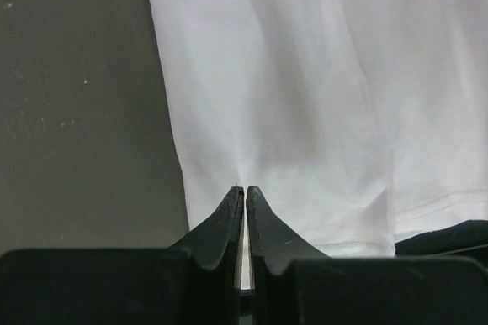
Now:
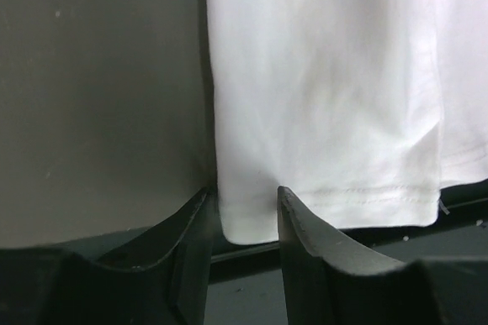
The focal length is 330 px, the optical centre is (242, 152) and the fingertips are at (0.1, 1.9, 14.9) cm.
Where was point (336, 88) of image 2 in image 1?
[282, 166]
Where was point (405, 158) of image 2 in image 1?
[361, 218]
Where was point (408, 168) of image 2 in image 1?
[364, 227]
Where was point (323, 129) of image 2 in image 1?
[279, 198]
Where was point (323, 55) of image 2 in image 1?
[268, 141]
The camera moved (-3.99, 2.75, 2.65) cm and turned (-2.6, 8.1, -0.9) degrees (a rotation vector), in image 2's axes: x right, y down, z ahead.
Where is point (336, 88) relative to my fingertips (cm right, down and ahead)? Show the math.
Match in image 1: (282, 166)
Lens distortion: small
Corrected for the turn = (282, 166) rotated by (2.6, -8.1, 0.9) degrees = (235, 151)
Disparity in x = 235 - 336 = -101 px
Pixels from centre = 235 - 242 = -7 px
Depth = (focal length * move right - pixels from centre * move ahead) / disparity = (330 * (-3.99) - (-7) * 2.65) / (-101) = (-1316.7 - (-18.55)) / (-101) = -1298.15 / (-101) = 12.9 cm
Right of the camera = (x - centre x) * depth / focal length = (336 - 242) * 12.9 / 330 = 3.7 cm
Down from the camera = (y - centre y) * depth / focal length = (88 - 152) * 12.9 / 330 = -2.5 cm
Offset = (right, down, depth) - fingertips = (3.7, -2.5, 12.9) - (0.1, 1.9, 14.9) = (3.6, -4.4, -2.0) cm
Between the fingers? no
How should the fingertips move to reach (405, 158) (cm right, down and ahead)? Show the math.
Match in image 1: (361, 218)
Lens distortion: small
Corrected for the turn = (361, 218) rotated by (2.6, -8.1, 0.9) degrees = (309, 202)
Disparity in x = 309 - 405 = -96 px
Pixels from centre = 309 - 242 = 67 px
Depth = (focal length * move right - pixels from centre * move ahead) / disparity = (330 * (-3.99) - 67 * 2.65) / (-96) = (-1316.7 - 177.55) / (-96) = -1494.25 / (-96) = 15.6 cm
Right of the camera = (x - centre x) * depth / focal length = (405 - 242) * 15.6 / 330 = 7.7 cm
Down from the camera = (y - centre y) * depth / focal length = (158 - 152) * 15.6 / 330 = 0.3 cm
Offset = (right, down, depth) - fingertips = (7.7, 0.3, 15.6) - (0.1, 1.9, 14.9) = (7.6, -1.6, 0.7) cm
Between the fingers? no
